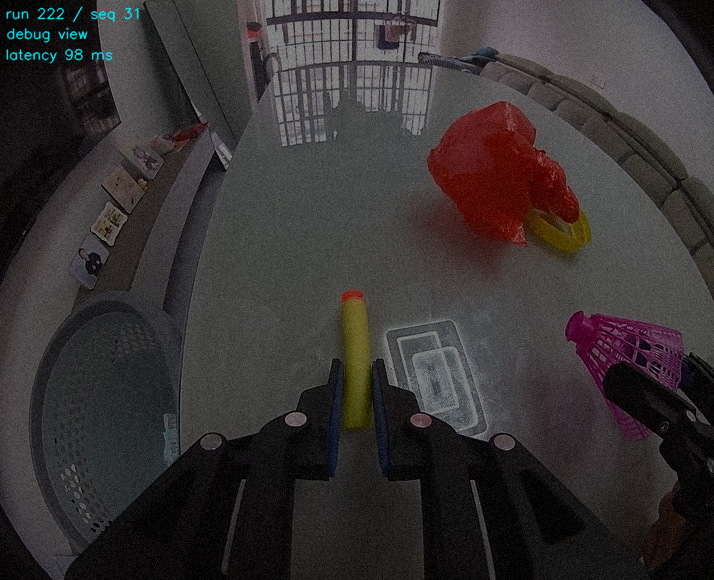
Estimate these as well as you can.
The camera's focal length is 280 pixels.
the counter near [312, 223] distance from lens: 19.0 centimetres.
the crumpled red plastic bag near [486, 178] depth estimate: 14.0 centimetres.
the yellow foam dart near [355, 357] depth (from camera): 12.4 centimetres.
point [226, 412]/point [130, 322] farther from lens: Point [130, 322].
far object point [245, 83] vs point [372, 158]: Point [245, 83].
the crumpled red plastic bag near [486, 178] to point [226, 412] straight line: 19.4 centimetres.
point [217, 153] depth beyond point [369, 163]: 121.4 centimetres.
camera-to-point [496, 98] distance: 49.3 centimetres.
